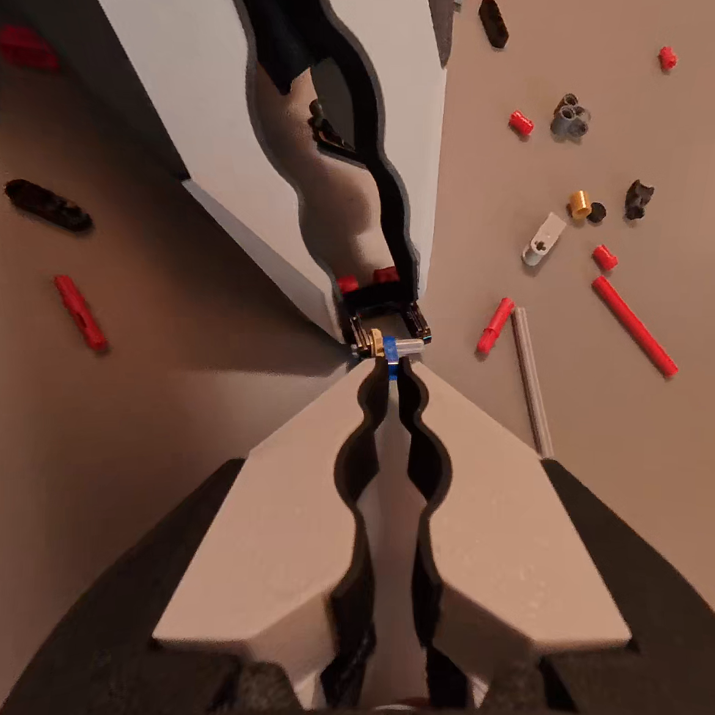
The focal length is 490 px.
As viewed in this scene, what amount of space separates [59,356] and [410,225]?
0.357ft

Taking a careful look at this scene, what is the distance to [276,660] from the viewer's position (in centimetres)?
6.1

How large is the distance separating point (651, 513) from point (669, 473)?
1.8cm

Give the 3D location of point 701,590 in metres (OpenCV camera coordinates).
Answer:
(0.121, 0.082, 0.155)

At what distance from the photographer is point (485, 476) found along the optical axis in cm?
8.6

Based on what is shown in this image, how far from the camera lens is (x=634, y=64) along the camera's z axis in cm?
24.4

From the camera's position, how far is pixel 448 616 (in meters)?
0.065

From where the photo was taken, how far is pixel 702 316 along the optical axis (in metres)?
0.198

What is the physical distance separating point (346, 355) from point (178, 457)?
0.061 m

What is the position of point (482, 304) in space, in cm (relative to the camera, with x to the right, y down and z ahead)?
(4.7, -1.8, 18.2)

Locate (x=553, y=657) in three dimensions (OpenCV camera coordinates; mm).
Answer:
(25, 38, 56)

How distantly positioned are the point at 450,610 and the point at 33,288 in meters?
0.152

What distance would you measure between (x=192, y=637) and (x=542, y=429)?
0.437 feet

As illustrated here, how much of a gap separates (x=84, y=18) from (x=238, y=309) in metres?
0.078

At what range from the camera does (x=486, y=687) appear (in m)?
0.066

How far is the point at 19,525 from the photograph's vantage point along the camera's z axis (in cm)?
13.3

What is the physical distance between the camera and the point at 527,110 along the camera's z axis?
22.0 cm

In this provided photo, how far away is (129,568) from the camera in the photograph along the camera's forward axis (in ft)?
0.238
